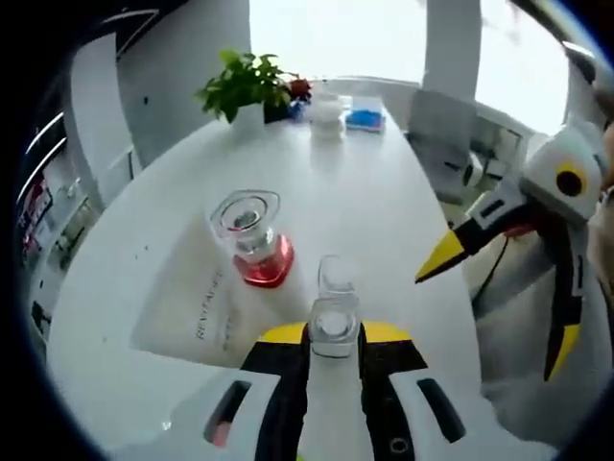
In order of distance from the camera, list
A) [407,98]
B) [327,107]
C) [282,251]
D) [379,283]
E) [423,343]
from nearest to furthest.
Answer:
[282,251] < [423,343] < [379,283] < [327,107] < [407,98]

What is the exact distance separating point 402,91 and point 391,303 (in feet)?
7.015

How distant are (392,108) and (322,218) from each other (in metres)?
1.993

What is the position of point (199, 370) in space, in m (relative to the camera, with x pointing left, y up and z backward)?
(0.157, -0.164, -0.171)

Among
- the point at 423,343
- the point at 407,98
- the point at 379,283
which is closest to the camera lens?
the point at 423,343

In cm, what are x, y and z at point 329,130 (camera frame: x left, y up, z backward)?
(-0.8, 33.7, -58.6)

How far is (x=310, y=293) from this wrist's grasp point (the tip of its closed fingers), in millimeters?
130

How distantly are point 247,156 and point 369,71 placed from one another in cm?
179.7

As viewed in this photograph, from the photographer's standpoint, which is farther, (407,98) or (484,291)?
(407,98)

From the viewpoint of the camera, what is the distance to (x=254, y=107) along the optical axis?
0.635 meters

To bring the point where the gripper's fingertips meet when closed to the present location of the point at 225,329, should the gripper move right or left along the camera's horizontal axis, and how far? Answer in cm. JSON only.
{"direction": "left", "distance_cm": 4.5}

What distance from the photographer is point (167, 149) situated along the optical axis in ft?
6.535

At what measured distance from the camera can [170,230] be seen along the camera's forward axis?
340mm

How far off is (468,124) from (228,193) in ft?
5.198

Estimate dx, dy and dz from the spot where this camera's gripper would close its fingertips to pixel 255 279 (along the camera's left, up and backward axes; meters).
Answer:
(0.042, 0.024, 0.006)

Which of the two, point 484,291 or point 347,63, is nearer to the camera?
point 484,291

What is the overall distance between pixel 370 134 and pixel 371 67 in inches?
61.54

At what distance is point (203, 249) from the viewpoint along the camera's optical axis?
74 mm

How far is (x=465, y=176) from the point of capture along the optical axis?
105.1 centimetres

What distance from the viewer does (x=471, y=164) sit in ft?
3.186

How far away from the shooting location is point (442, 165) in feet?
3.934

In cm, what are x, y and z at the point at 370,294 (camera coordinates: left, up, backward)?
(-5.5, -7.4, -24.7)

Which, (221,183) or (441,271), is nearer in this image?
(441,271)

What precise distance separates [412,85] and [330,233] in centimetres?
208.9

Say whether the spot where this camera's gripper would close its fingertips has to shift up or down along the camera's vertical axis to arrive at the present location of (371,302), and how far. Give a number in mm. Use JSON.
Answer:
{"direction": "down", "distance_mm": 31}

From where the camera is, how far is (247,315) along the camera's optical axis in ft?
0.328

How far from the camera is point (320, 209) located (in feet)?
1.186
